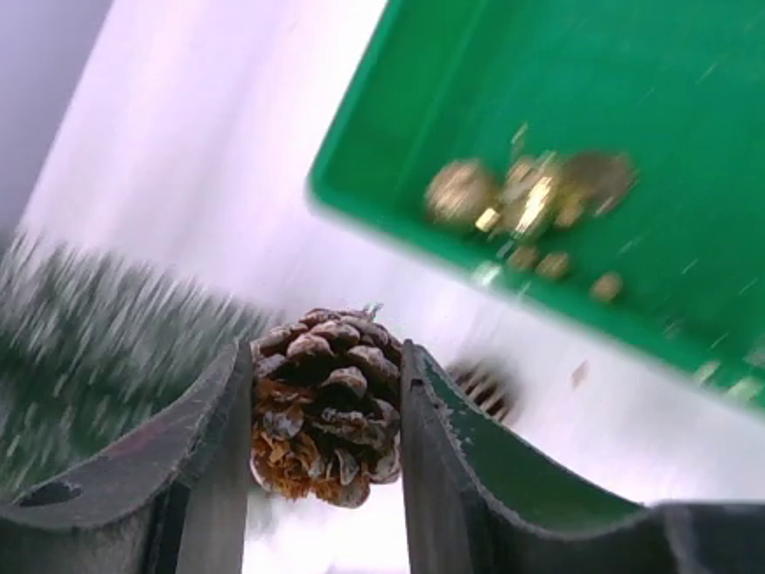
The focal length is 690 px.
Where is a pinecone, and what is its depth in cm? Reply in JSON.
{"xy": [327, 369], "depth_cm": 13.9}
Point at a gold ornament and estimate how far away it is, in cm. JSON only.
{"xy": [460, 197], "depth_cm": 35.8}
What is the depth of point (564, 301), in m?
0.285
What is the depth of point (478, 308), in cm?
37.2
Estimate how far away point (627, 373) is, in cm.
31.8
